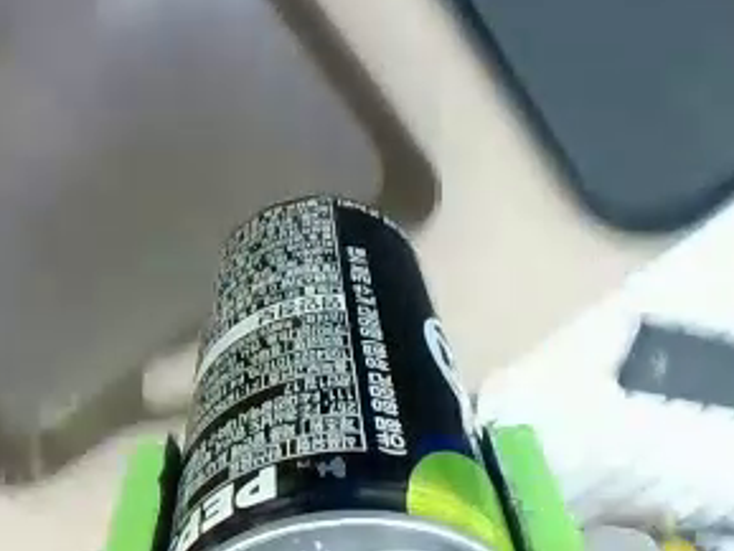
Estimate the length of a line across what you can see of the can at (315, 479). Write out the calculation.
True size ≈ 4.4 cm
Endpoints: (170, 524), (474, 432)
Size in pixels = √((474 − 170)² + (524 − 432)²) = 318 px
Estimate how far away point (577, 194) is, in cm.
44.4
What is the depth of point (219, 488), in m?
0.12
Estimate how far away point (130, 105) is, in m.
0.41
